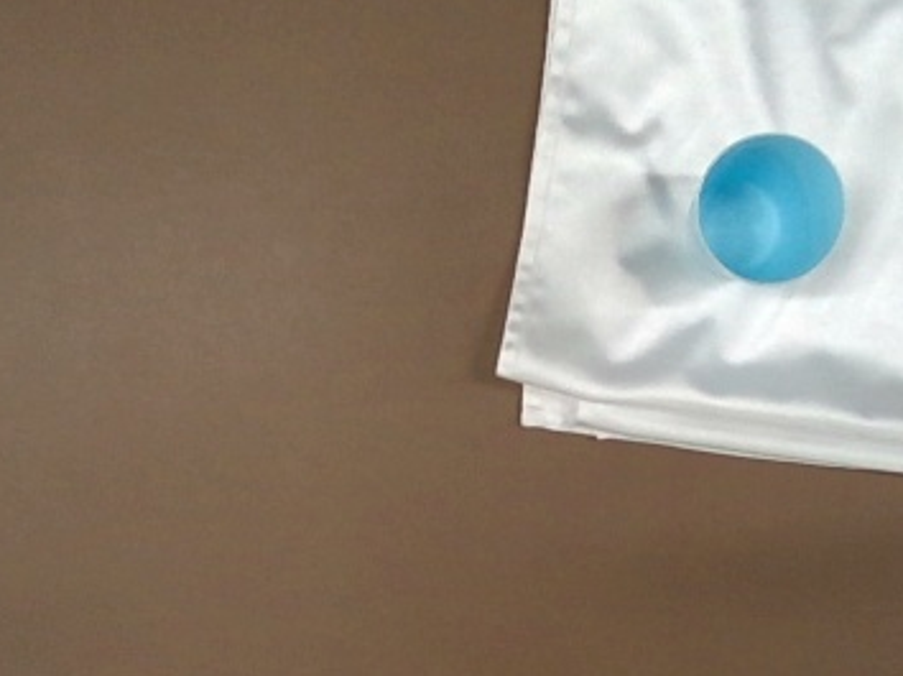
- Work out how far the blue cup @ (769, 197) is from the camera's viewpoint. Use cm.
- 49.7 centimeters
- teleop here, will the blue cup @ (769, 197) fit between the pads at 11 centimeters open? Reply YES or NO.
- YES
